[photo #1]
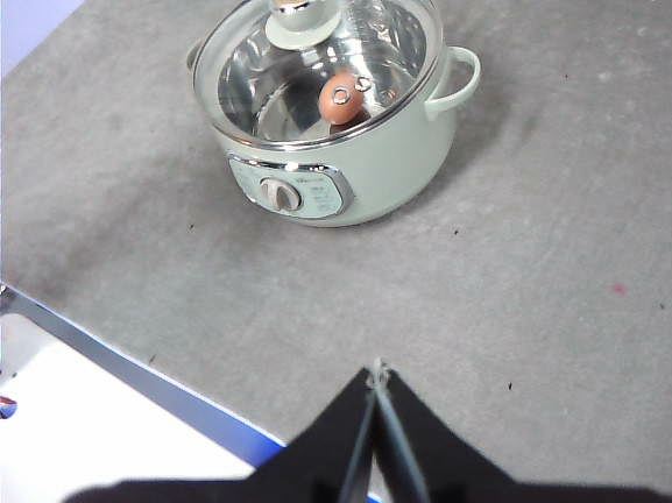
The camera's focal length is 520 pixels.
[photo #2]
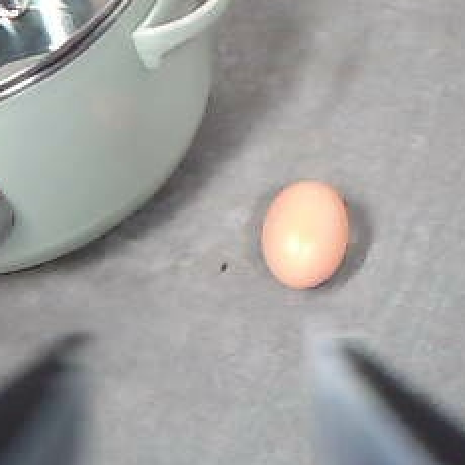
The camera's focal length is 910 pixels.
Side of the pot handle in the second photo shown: left.
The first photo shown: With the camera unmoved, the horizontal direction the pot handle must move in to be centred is left.
